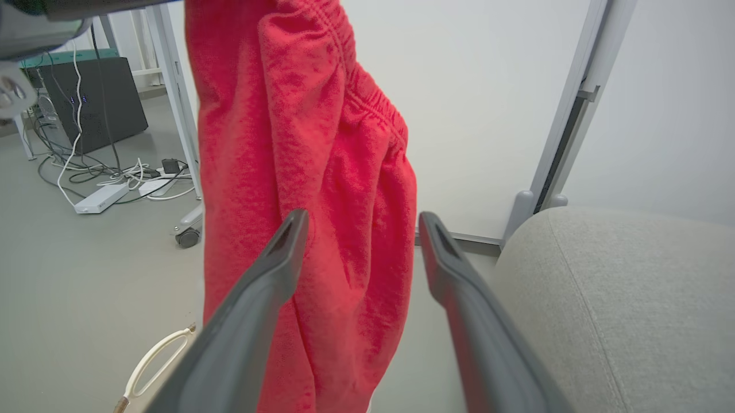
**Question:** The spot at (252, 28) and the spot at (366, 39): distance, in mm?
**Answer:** 603

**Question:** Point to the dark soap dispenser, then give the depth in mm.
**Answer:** Not in this picture

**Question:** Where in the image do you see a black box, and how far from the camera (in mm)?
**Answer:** (95, 101), 1423 millimeters

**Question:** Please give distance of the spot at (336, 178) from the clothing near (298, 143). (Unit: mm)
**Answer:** 36

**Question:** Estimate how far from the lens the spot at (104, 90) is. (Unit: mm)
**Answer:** 1465

